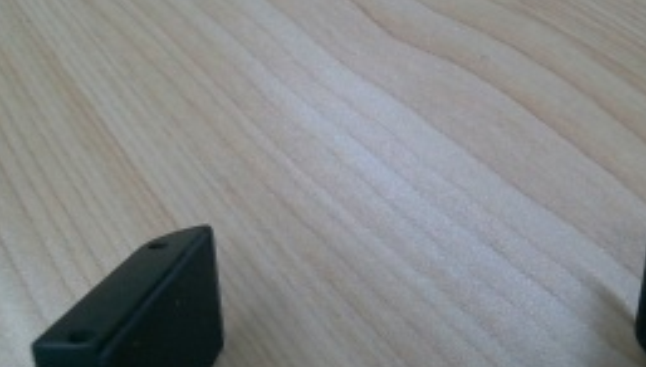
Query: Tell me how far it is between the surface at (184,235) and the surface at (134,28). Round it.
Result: roughly 0.09m
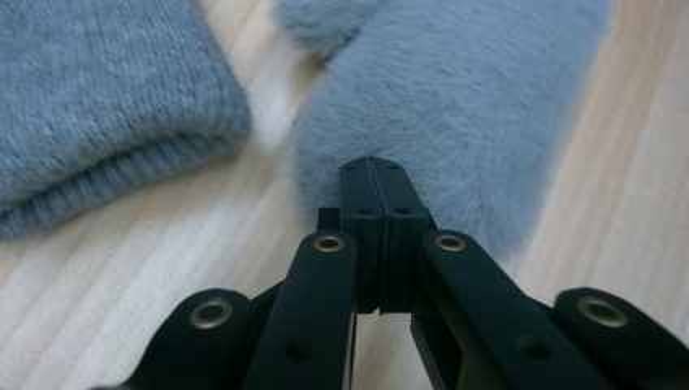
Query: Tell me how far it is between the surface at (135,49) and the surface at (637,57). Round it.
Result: roughly 0.19m
